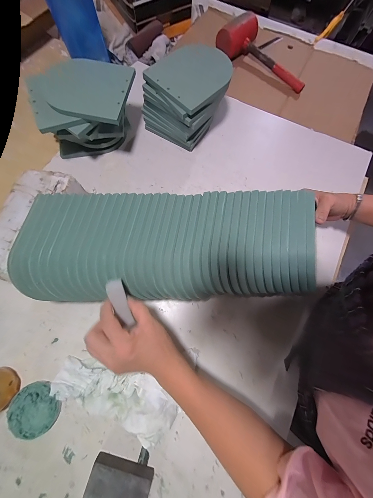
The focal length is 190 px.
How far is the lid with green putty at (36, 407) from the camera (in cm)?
34.3
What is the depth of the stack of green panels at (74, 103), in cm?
46.0
